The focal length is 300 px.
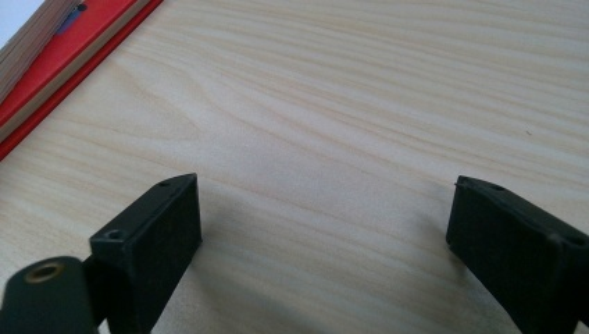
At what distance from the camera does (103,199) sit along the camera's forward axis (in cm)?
10.7

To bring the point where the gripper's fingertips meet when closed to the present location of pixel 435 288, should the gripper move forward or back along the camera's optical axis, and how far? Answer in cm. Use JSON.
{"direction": "back", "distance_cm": 2.1}

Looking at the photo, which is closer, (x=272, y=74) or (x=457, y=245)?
(x=457, y=245)

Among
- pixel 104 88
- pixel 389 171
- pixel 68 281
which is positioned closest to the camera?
pixel 68 281

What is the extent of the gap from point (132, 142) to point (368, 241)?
0.316 feet

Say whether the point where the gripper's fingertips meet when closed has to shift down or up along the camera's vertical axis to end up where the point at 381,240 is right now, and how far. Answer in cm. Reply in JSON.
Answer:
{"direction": "down", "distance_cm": 1.7}

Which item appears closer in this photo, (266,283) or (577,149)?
(266,283)

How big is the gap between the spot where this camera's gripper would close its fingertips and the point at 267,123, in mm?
33

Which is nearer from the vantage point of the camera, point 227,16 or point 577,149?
point 577,149

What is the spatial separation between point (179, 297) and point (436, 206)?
0.292 ft

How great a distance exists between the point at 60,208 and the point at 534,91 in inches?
7.64

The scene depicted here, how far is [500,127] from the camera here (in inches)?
4.76

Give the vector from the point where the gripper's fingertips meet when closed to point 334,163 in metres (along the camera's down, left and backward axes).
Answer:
(-0.008, -0.006, -0.001)

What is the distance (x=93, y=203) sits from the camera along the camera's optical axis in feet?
0.35

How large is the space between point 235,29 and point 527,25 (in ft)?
0.48

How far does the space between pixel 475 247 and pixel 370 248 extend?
0.03m

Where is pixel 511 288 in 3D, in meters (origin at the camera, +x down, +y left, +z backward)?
(0.027, -0.048, -0.066)

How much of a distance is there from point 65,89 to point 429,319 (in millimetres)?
163

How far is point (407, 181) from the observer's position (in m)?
0.11

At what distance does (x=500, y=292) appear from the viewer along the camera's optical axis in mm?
69

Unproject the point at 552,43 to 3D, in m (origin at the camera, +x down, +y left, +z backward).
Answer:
(-0.059, -0.124, -0.145)

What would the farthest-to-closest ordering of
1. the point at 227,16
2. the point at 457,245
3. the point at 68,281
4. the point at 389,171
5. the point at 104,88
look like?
the point at 227,16 → the point at 104,88 → the point at 389,171 → the point at 457,245 → the point at 68,281

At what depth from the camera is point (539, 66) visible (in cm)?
13.7

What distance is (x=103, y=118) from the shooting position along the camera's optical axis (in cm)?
12.4

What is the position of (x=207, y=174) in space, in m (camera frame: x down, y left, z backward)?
(0.003, 0.032, -0.111)

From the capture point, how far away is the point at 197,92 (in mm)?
131

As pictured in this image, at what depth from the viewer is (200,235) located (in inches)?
3.81
